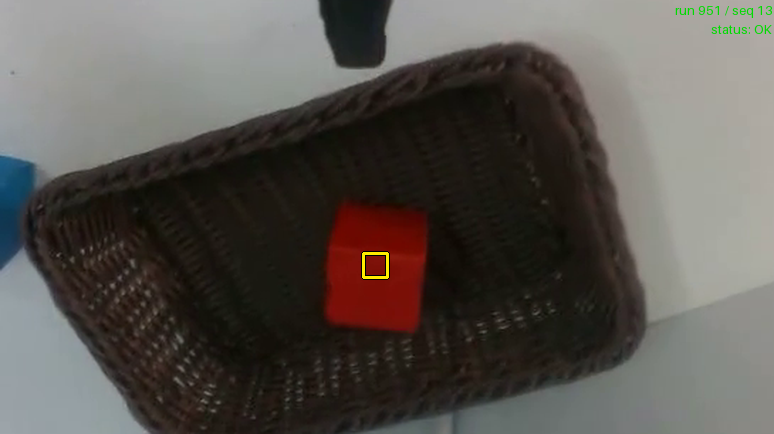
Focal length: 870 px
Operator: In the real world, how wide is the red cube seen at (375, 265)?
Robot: I'd put it at 5.1 centimeters.
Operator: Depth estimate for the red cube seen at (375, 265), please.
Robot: It's about 44.5 centimeters away.
